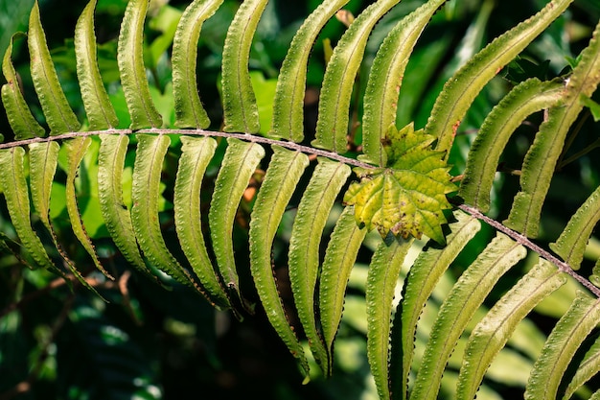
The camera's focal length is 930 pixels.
The camera is separated from the point at column 187, row 39 by 379 millimetres.
Seen from the camera, the point at column 148, row 161 lies at a depth of 374 millimetres.
The z-distance from the camera to the green leaflet at column 265, row 238 is 361 millimetres.
